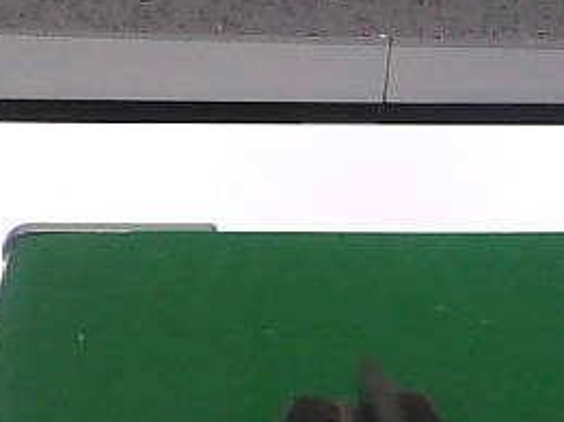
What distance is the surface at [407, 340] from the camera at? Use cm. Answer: The camera is 37.0 centimeters from the surface at [407, 340].
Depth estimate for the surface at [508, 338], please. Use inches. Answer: I'd say 14.6 inches.
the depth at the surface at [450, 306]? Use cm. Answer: The camera is 38.3 centimeters from the surface at [450, 306].
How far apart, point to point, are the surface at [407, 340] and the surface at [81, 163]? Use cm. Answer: Somewhere around 24.8 centimeters.
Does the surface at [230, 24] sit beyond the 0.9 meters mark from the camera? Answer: no
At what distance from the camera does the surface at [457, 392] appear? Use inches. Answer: Somewhere near 13.9 inches.
